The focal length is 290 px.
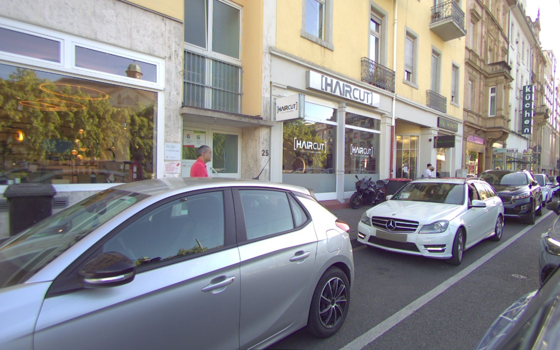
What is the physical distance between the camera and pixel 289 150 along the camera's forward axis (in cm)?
1546

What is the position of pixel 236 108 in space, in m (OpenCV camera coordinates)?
(-1.17, -1.78, 8.46)

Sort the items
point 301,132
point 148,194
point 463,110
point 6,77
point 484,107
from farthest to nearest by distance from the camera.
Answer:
point 484,107, point 463,110, point 301,132, point 6,77, point 148,194

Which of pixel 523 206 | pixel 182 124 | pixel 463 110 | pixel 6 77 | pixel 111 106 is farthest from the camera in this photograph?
pixel 463 110

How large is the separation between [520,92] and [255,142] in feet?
109

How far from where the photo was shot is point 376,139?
12.1 meters

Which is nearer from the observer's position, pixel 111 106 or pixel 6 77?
pixel 6 77

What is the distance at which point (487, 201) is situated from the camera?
602 cm

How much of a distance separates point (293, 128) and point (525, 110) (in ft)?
91.5

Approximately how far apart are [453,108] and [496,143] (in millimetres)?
9529

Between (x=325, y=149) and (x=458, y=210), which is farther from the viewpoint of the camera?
(x=325, y=149)

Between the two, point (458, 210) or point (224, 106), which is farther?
point (224, 106)

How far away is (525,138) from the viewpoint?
3094cm

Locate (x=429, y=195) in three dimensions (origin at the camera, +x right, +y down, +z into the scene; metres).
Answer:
(3.63, 0.55, 6.85)

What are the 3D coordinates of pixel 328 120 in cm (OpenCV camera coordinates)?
(178, -167, 983)

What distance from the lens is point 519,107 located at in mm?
28997

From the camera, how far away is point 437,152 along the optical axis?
51.0 ft

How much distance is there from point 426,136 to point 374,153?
5.10 metres

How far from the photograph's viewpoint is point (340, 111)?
1016 cm

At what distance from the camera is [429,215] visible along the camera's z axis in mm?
4866

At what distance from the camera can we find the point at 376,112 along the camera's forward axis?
1184cm

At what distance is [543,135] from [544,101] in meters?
4.47

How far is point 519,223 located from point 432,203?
5.66m
